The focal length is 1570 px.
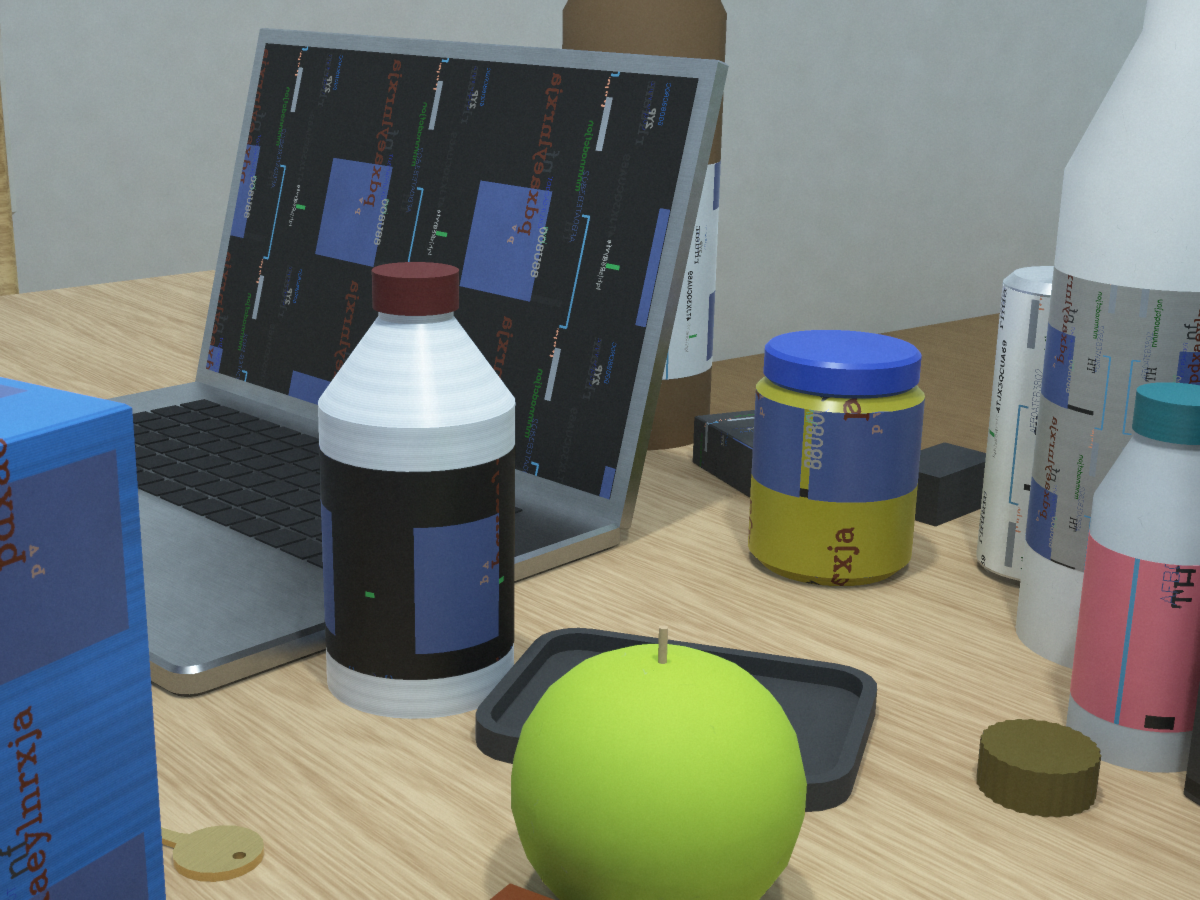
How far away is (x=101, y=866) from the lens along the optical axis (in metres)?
0.305

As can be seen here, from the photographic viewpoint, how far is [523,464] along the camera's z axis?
2.500 feet

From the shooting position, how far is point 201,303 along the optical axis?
3.987ft

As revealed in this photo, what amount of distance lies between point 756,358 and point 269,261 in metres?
2.959

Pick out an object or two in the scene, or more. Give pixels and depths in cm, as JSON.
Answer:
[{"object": "laptop", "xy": [543, 298], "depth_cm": 76.0}, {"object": "jar", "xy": [836, 456], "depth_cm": 66.1}]

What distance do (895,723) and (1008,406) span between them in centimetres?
17.4

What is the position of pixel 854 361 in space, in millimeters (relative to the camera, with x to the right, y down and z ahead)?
(106, -37, 657)

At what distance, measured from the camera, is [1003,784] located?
0.504m

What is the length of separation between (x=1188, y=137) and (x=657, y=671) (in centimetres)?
28.2

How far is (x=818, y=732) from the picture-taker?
54.6cm

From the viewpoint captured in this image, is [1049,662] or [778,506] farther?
[778,506]

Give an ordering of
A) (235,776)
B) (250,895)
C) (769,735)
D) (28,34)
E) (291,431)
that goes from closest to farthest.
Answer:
(769,735), (250,895), (235,776), (291,431), (28,34)

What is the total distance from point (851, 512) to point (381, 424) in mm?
232

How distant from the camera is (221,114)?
287.2 centimetres

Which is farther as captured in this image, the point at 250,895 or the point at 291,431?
the point at 291,431

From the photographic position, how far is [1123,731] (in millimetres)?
529

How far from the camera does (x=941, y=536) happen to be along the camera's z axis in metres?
0.747

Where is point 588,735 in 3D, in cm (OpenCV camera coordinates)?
(-0.3, 7.4, 40.8)
